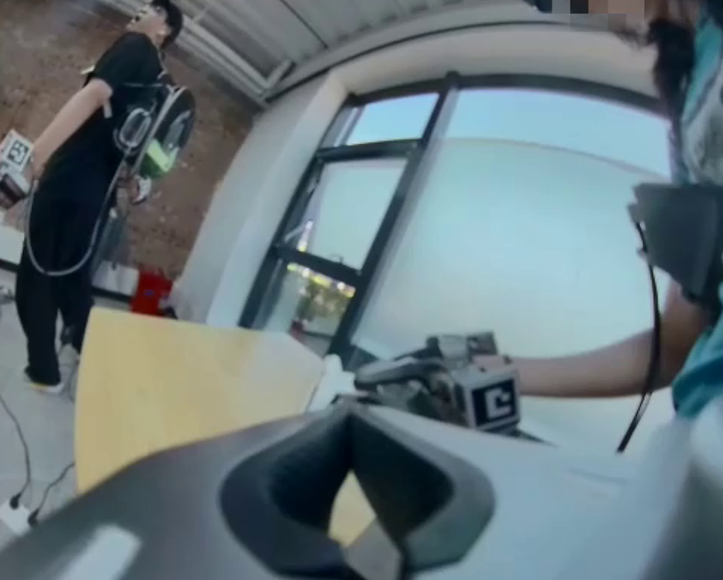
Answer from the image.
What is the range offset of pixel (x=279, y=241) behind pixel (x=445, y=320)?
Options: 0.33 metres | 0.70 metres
0.70 metres
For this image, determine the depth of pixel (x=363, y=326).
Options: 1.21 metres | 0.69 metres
1.21 metres
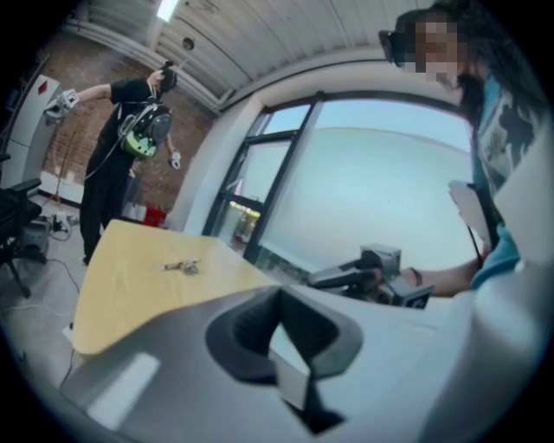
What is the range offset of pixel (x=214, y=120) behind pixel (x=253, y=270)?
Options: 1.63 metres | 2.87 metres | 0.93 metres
1.63 metres
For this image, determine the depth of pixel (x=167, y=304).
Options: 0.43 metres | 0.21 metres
0.21 metres
